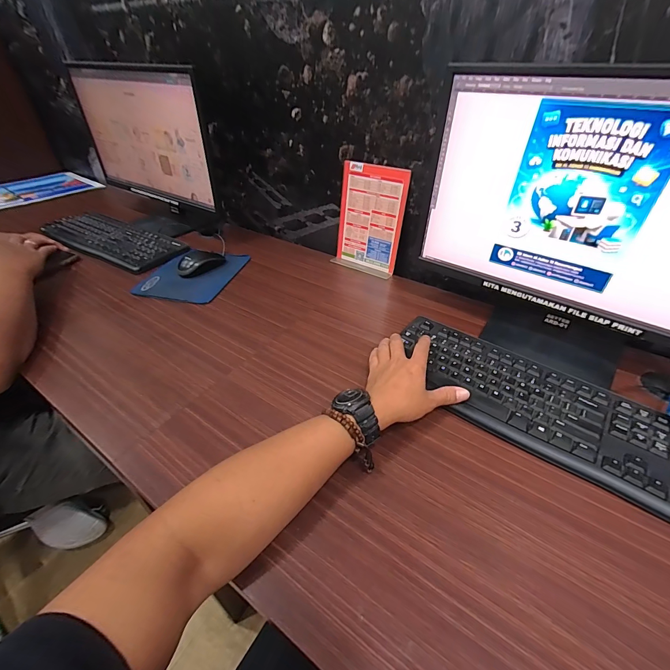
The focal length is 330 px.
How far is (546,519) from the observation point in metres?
0.34

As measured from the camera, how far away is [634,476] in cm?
36.2

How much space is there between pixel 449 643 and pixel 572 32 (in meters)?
0.69

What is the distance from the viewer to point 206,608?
2.880ft

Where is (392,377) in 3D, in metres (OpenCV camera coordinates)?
(0.073, 0.054, 0.423)

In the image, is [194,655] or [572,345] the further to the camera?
[194,655]

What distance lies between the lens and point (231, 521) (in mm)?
285

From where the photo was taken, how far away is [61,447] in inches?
28.22

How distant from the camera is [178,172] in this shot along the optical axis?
828 millimetres

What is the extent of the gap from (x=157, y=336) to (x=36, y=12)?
4.139ft

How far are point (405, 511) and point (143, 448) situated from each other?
322mm

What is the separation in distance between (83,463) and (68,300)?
367 millimetres

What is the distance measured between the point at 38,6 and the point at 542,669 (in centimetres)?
178.8

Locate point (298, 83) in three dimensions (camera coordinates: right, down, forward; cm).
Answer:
(-7.5, -51.1, 68.1)

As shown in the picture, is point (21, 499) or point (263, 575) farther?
point (21, 499)

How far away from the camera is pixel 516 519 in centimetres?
34.3

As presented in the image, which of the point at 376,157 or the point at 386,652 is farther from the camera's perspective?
the point at 376,157

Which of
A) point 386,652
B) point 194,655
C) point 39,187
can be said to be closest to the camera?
point 386,652

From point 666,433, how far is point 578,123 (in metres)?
0.38

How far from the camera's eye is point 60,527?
92.0cm

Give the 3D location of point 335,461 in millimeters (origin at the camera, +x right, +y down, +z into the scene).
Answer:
(0, 132, 349)

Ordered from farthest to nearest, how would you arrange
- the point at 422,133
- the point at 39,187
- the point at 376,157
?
the point at 39,187
the point at 376,157
the point at 422,133

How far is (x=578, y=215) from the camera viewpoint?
43.8cm
